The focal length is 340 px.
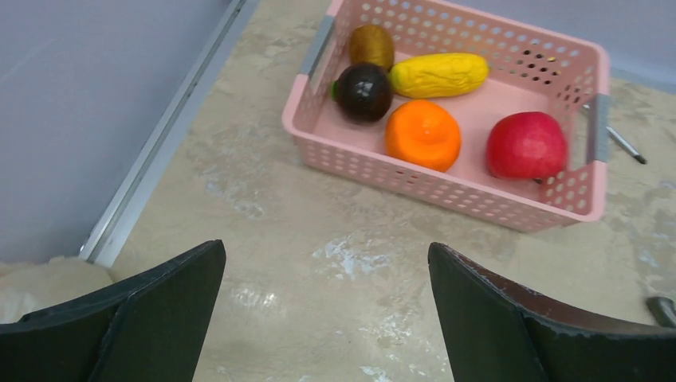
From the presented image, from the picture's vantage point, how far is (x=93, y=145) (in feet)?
1.158

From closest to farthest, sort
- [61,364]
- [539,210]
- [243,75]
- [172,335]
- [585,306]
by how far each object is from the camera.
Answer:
[61,364] → [172,335] → [539,210] → [585,306] → [243,75]

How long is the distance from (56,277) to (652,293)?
0.563 meters

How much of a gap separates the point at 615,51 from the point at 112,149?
65.0 cm

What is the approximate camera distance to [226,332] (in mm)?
322

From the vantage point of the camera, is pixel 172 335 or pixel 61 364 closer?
pixel 61 364

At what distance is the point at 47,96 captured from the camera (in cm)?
29.3

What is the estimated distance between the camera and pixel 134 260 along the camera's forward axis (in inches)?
13.37

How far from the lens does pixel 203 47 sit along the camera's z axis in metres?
0.456

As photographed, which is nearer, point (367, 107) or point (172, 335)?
point (172, 335)

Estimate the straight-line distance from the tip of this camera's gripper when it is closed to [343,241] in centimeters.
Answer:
21.1

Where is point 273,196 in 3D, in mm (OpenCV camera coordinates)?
(-76, 2, 370)

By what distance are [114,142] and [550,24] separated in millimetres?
566

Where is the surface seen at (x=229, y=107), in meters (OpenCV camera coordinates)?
(-0.135, -0.102, 0.404)

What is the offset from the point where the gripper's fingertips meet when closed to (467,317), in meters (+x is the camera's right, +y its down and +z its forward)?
(0.046, 0.013, -0.045)

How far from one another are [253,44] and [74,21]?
0.629 ft

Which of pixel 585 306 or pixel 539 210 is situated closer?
pixel 539 210

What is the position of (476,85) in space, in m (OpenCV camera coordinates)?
(0.157, -0.128, 0.403)

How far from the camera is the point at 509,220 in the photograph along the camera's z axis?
0.349 meters

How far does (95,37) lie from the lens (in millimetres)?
318

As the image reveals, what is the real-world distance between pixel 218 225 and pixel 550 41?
16.08 inches

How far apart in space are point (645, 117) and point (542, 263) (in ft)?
0.844

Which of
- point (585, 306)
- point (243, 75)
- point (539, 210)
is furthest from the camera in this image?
point (243, 75)

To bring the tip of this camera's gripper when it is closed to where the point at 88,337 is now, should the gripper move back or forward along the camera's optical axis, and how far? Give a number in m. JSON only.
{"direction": "back", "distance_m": 0.079}

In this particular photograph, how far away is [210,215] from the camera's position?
0.359m

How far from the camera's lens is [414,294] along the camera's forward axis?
1.125 ft

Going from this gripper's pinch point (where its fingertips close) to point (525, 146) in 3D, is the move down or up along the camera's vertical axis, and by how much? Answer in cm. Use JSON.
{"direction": "up", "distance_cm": 7.1}
